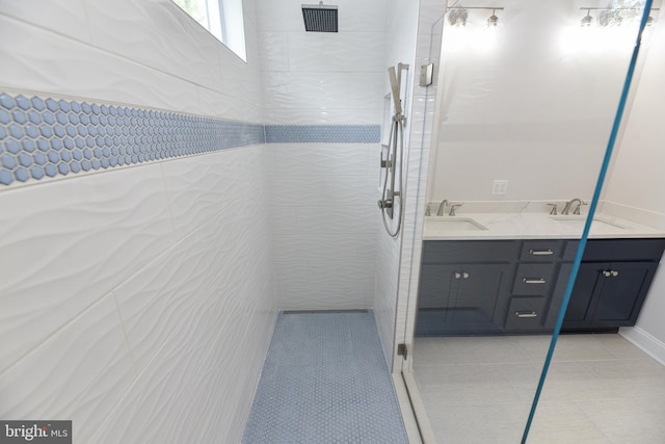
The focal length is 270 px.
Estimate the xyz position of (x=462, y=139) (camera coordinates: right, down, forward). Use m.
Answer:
(0.96, -0.61, 2.02)

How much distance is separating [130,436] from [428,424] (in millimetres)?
1491

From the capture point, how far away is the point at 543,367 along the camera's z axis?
0.97 metres

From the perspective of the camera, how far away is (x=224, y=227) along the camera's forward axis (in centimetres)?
124

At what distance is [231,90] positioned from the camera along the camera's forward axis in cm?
137

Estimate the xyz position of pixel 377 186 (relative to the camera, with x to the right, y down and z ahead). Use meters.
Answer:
(0.37, -0.29, 2.24)

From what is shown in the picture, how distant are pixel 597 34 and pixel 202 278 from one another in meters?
1.89

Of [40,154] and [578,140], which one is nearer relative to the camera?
[40,154]

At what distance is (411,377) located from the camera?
5.93 feet

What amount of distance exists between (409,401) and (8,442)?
178cm

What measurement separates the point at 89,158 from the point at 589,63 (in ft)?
6.26

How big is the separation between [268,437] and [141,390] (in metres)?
1.11

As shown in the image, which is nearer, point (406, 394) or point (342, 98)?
point (406, 394)

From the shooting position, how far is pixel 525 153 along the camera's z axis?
74.5 inches

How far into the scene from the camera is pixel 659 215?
1921 mm

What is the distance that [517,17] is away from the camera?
160cm

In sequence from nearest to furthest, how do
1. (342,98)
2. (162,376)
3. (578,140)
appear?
(162,376) → (578,140) → (342,98)

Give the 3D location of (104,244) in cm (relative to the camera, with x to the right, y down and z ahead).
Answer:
(-46, 5, 55)

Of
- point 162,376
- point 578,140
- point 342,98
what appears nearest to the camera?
point 162,376

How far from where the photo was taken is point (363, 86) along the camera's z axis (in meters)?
2.06

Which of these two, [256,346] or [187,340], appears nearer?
[187,340]

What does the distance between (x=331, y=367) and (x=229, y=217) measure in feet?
4.31

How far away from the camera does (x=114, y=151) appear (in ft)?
1.93
